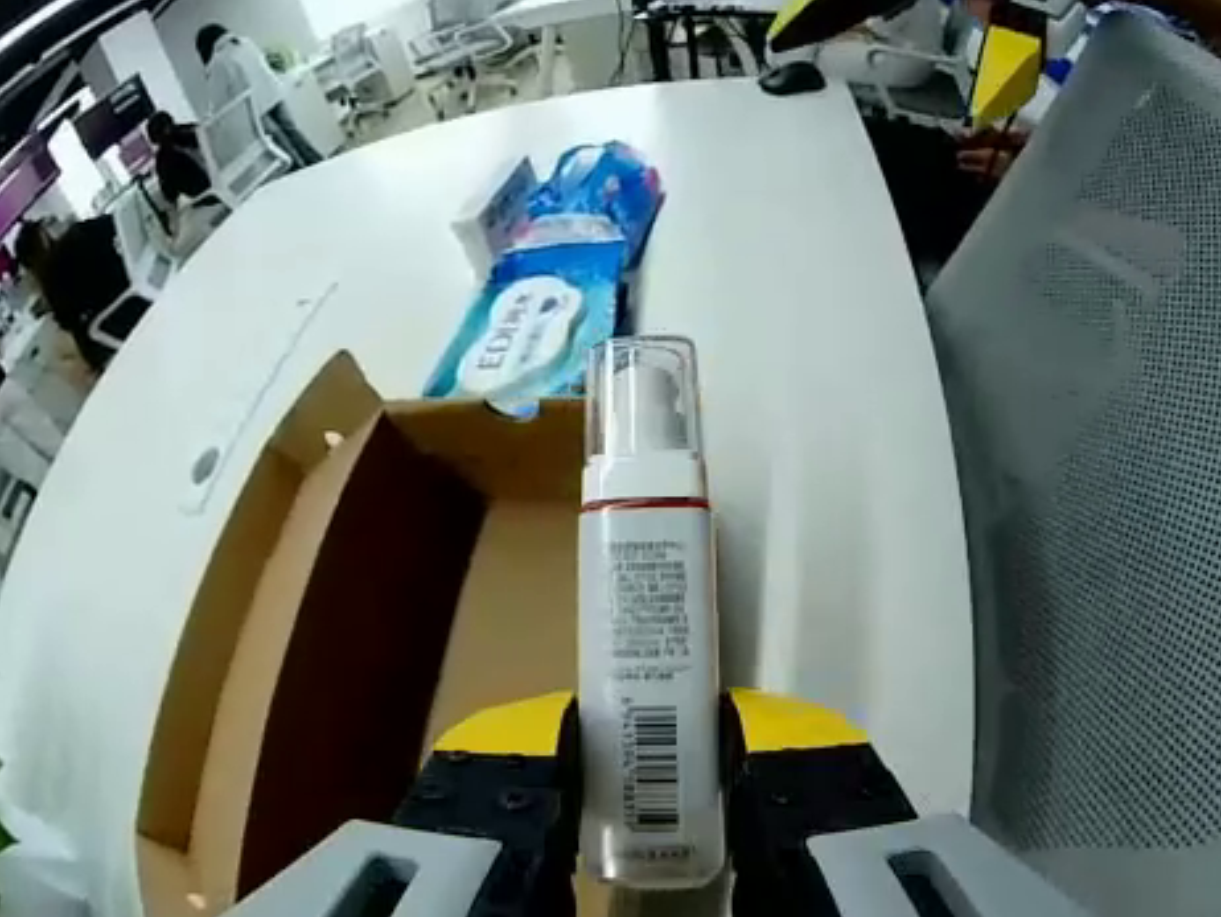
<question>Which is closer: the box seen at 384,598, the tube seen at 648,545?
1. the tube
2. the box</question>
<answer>1.</answer>
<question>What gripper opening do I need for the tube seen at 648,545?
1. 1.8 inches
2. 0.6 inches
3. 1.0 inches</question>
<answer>3.</answer>
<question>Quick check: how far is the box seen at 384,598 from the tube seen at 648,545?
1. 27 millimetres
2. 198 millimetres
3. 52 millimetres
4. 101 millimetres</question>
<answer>2.</answer>
